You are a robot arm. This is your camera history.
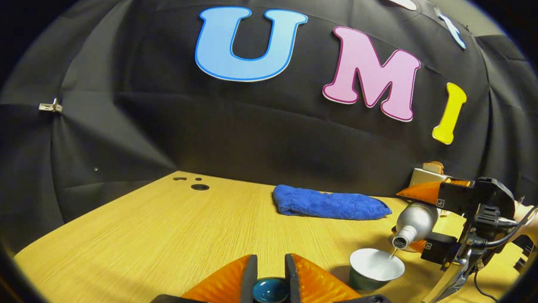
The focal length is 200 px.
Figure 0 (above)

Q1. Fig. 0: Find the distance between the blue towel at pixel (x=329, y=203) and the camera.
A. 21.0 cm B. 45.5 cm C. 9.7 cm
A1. B

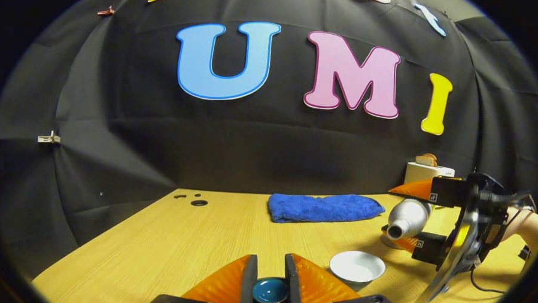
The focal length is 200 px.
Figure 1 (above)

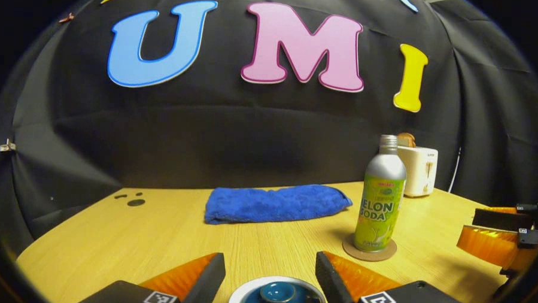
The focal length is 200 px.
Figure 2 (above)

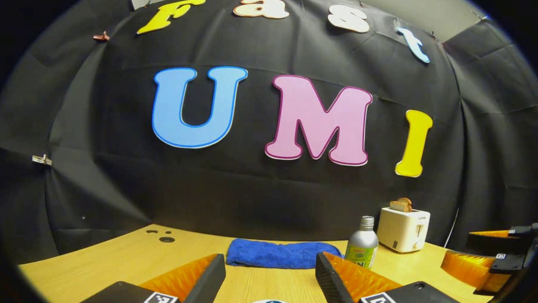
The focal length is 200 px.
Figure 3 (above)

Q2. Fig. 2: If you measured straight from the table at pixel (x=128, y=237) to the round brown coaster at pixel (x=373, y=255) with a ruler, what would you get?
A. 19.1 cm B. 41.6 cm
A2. B

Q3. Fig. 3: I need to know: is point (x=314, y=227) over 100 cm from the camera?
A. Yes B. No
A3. B

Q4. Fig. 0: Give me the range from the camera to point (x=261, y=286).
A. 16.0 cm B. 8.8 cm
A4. B

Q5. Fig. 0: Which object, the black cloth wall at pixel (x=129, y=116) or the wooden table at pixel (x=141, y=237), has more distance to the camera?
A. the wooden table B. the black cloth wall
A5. B

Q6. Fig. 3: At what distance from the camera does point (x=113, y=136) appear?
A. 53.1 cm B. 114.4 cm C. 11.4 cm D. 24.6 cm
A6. A

